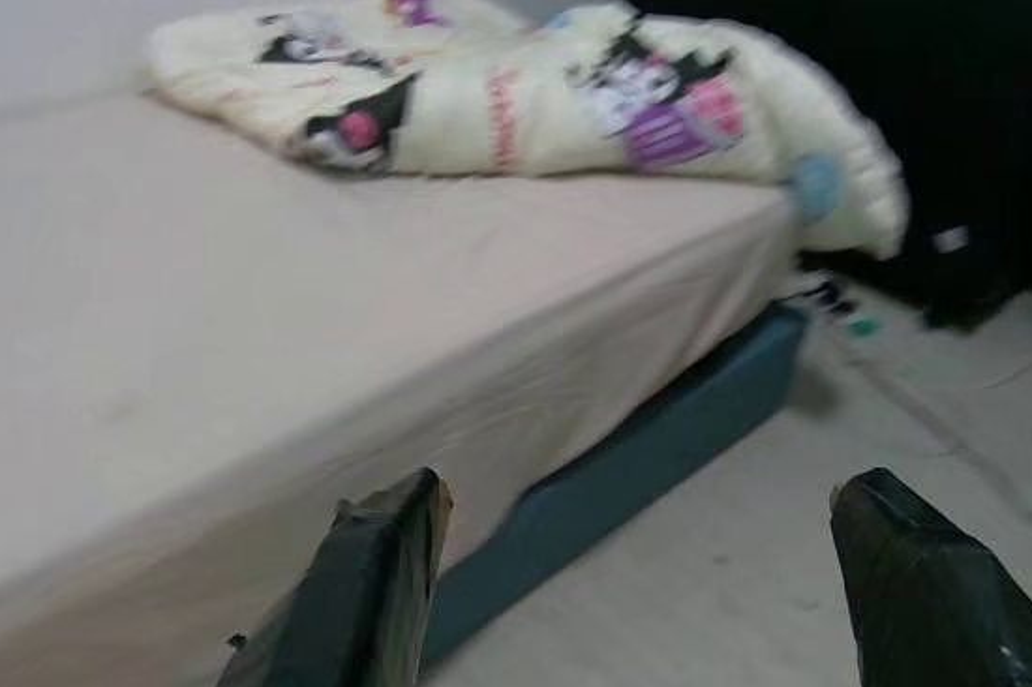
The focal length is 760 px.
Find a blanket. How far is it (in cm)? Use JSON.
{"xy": [415, 81], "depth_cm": 90.1}
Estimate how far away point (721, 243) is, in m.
0.892
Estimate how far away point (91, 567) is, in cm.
55.3
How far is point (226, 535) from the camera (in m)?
0.609
